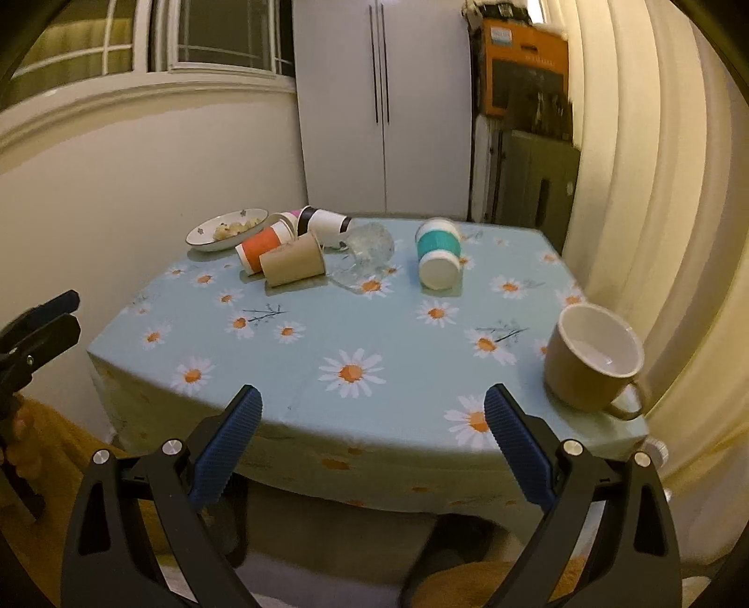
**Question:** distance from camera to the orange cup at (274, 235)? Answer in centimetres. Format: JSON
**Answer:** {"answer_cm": 43.2}

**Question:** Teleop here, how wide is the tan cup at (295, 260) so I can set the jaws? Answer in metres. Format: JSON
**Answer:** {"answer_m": 0.055}

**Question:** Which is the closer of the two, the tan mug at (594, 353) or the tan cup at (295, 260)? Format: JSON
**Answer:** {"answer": "tan mug"}

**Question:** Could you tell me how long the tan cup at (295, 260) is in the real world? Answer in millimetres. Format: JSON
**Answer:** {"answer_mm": 88}

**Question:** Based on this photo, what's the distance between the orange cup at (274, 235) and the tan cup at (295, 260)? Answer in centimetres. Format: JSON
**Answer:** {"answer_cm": 8.0}

